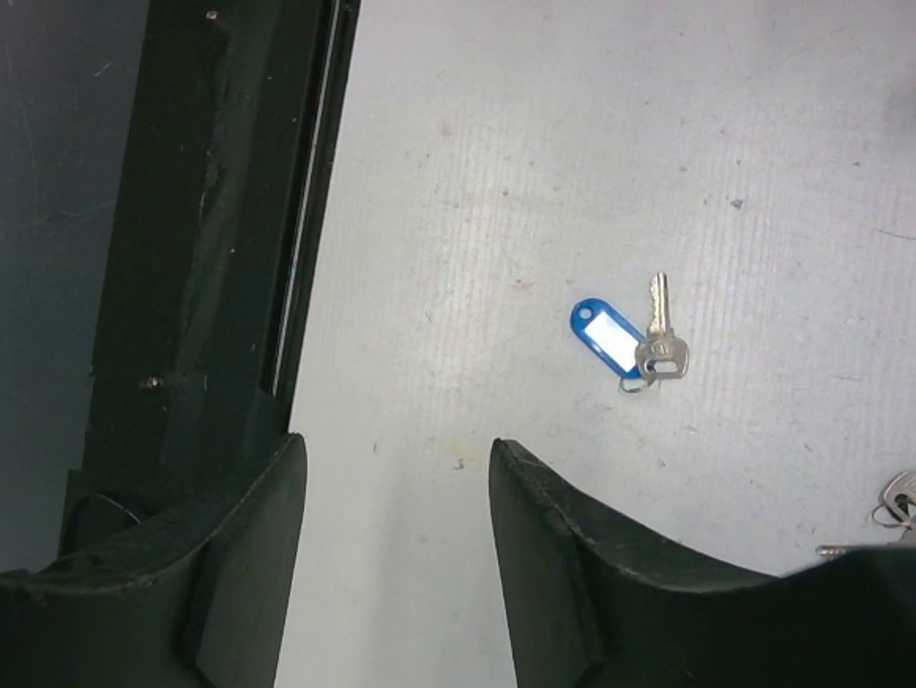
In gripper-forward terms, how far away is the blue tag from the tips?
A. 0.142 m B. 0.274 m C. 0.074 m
A

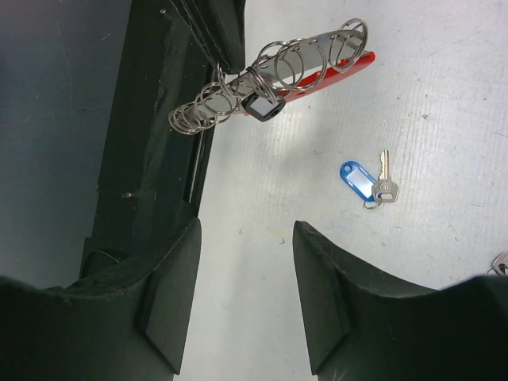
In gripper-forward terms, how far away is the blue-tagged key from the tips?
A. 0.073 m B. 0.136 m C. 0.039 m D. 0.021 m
B

